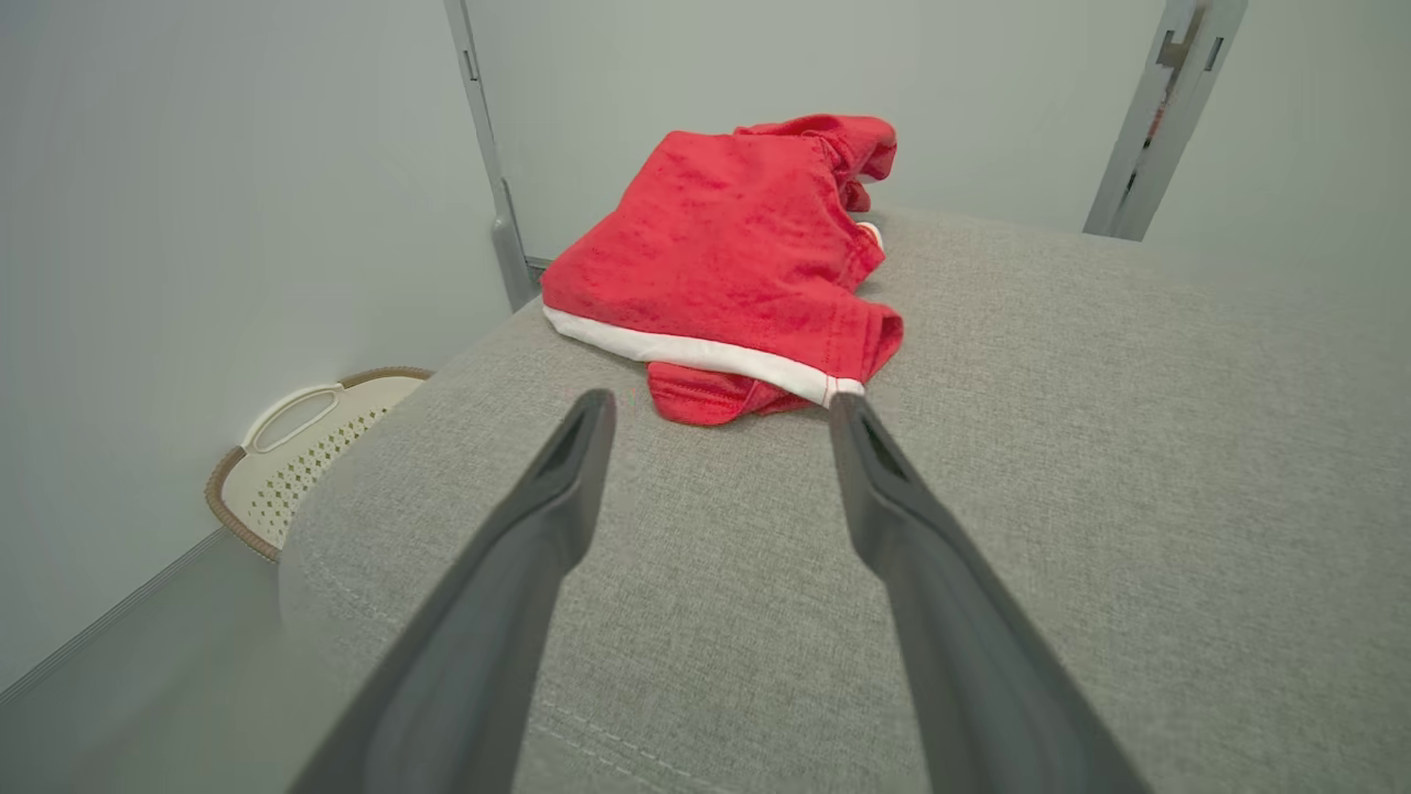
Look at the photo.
Judging by the image, how wide do you think the red garment is? Round it. Answer: About 0.21 m
Compute the depth of the red garment in camera coordinates. Round it. Answer: About 0.28 m
